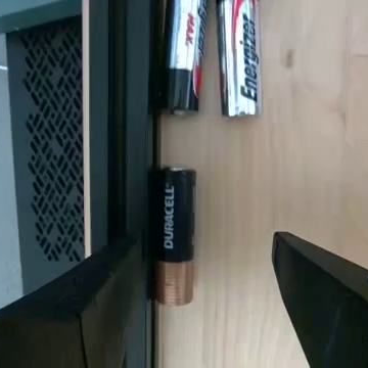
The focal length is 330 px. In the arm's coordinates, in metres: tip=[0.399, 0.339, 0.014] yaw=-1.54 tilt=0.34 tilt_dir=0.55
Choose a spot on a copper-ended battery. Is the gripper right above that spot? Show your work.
Copper-ended battery: pixel (173, 249)
Spot straight below the gripper: (218, 237)
Offset right in the image ≈ -0.014 m
Offset up in the image ≈ -0.003 m
Image right, in the arm's axes = (cos(yaw), sin(yaw)) = (cos(-1.54), sin(-1.54)) = (0.031, -1.000)
Image up, in the arm's axes = (-sin(yaw), cos(yaw)) = (1.000, 0.031)
Move = offset right × image right + offset up × image up = -0.014 × (0.031, -1.000) + (-0.003) × (1.000, 0.031) = (-0.003, 0.014) m
Target = tip + move = (0.399, 0.339) + (-0.003, 0.014) = (0.396, 0.353) m
Distance to move = √((-0.003)² + 0.014²) = 0.014 m
Lined up (within 0.02 m)? 0.014 < 0.02, so yes
